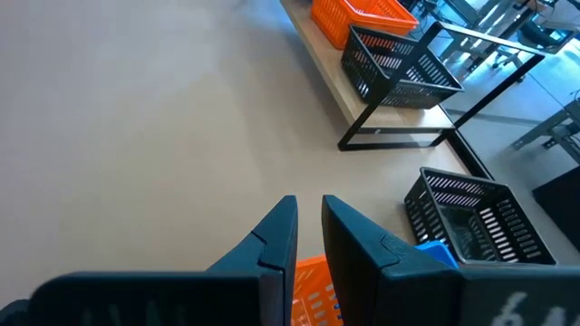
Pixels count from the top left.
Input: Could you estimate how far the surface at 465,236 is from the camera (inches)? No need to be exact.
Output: About 15 inches.
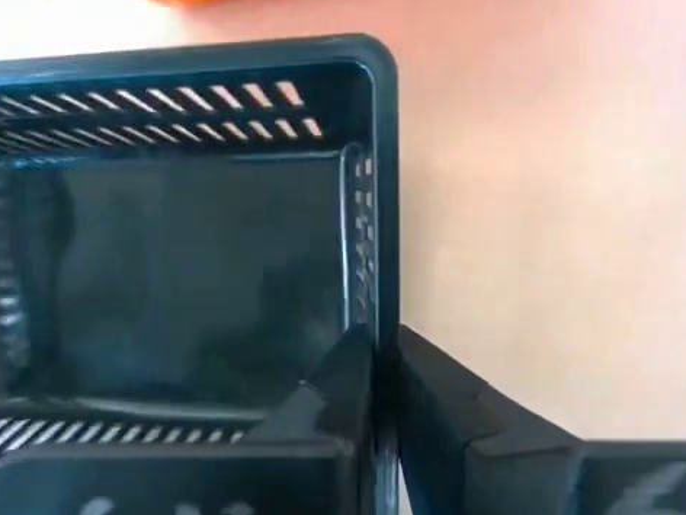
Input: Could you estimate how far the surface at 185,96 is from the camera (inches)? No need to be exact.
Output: About 4 inches.
